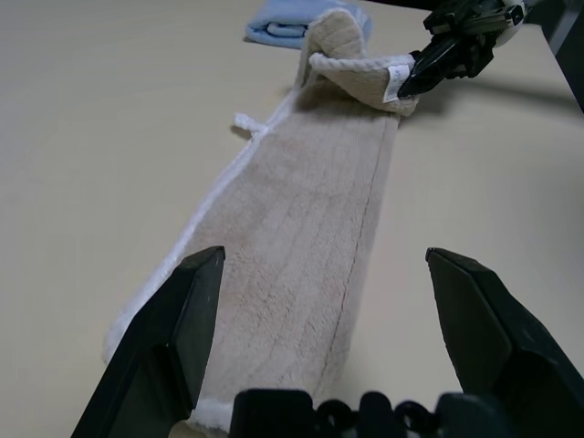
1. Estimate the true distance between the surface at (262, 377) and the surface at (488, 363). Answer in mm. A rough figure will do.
121 millimetres
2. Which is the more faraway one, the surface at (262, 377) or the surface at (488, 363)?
the surface at (262, 377)
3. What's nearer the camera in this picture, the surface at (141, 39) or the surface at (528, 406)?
the surface at (528, 406)
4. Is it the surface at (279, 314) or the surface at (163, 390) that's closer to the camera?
the surface at (163, 390)
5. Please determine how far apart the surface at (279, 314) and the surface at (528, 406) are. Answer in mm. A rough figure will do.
140 millimetres
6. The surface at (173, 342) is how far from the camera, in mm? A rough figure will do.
76 millimetres
